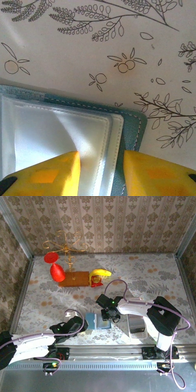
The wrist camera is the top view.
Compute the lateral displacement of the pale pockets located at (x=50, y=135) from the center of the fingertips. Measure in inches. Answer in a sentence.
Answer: The arm's lateral step to align the jaws with the pale pockets located at (x=50, y=135) is 1.2in to the left.
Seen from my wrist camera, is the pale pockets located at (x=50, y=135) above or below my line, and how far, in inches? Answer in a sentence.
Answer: In the eye-in-hand camera, the up/down gap between the gripper's aim and the pale pockets located at (x=50, y=135) is 0.5in up.
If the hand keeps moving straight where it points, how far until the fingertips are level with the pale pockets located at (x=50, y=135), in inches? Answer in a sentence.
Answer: Along the tool axis, the pale pockets located at (x=50, y=135) sit beyond the tool tip by 0.2in.
